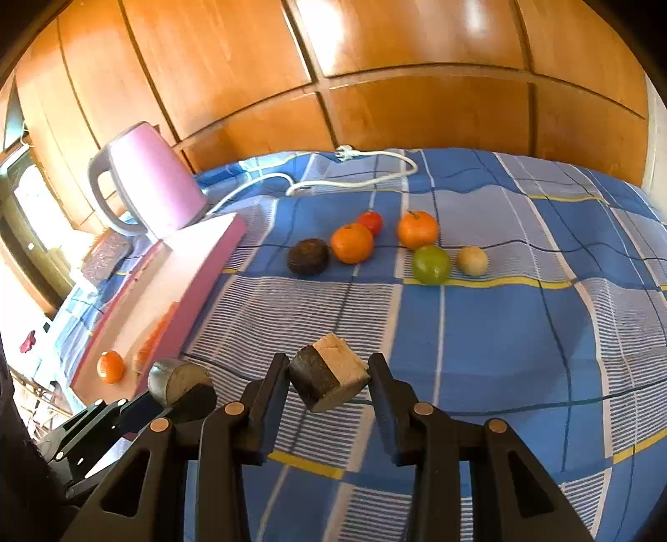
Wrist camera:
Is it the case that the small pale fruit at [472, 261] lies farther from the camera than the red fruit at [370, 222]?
no
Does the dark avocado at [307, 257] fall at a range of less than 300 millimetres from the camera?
yes
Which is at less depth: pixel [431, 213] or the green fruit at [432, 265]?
the green fruit at [432, 265]
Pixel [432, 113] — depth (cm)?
33.9 centimetres
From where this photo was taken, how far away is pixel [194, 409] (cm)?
11.2 centimetres
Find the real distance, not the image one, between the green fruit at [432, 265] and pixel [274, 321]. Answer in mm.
137 millimetres
